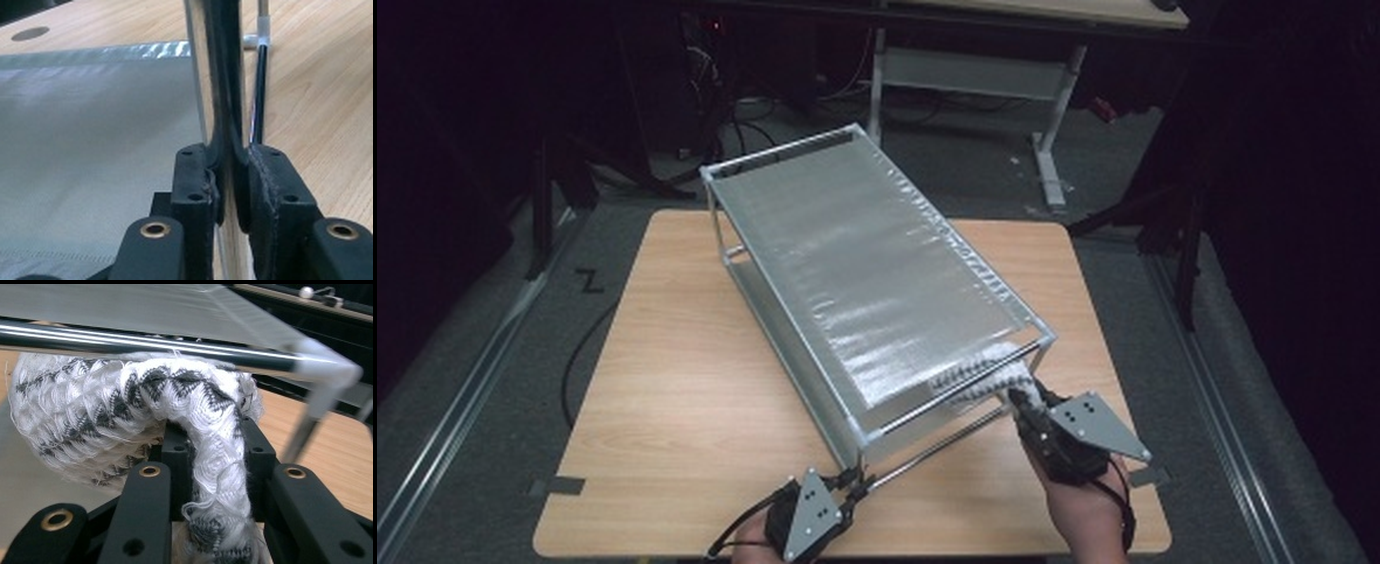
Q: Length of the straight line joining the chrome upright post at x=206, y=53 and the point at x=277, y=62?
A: 25.1 centimetres
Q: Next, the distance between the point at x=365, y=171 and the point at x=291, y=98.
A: 8.7 centimetres
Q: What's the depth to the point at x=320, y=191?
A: 17.9 centimetres
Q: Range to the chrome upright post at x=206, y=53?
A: 7.4 centimetres
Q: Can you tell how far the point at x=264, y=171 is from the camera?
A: 8.8 centimetres
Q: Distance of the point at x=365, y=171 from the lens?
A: 18.6 centimetres
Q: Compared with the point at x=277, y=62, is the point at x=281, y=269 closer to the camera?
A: Yes
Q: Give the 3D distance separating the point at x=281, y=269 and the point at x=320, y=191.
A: 11.3 centimetres
